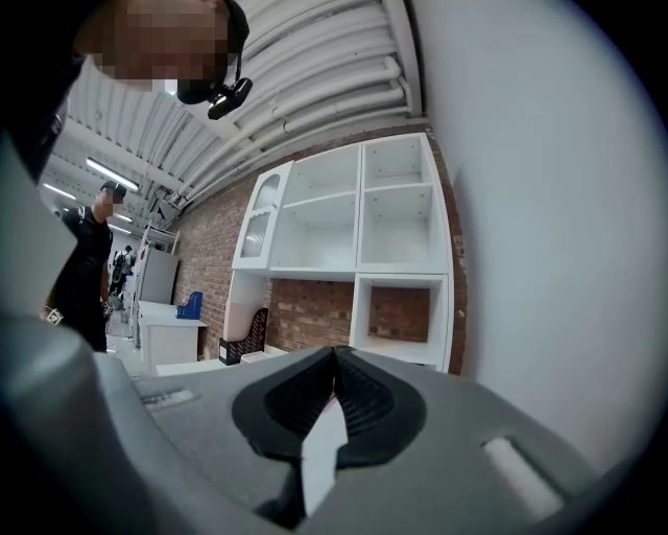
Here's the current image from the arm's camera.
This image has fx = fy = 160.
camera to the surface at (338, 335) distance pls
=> 800mm
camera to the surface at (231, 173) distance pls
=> 1638mm
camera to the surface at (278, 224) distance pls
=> 735mm
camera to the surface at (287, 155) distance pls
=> 1463mm
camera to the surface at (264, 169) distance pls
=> 1567mm
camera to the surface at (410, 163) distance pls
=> 705mm
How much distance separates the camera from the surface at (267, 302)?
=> 1043mm
